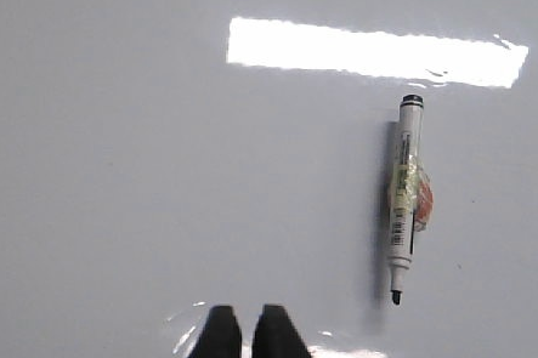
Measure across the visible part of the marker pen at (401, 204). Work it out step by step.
True size ≈ 13.3 cm
Opposite edges: (393, 302), (412, 94)
Apparent size = √((412 − 393)² + (302 − 94)²) = 209 px
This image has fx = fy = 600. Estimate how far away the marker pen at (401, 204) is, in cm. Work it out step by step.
Distance = focal length × true size ÷ apparent size = 600 × 13.3 ÷ 209 = 38.2 cm
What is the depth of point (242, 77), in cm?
40.2
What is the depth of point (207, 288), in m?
0.352
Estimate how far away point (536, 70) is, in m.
0.441
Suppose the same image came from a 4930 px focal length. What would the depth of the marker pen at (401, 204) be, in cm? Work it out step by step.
Distance = focal length × true size ÷ apparent size = 4930 × 13.3 ÷ 209 = 313.7 cm
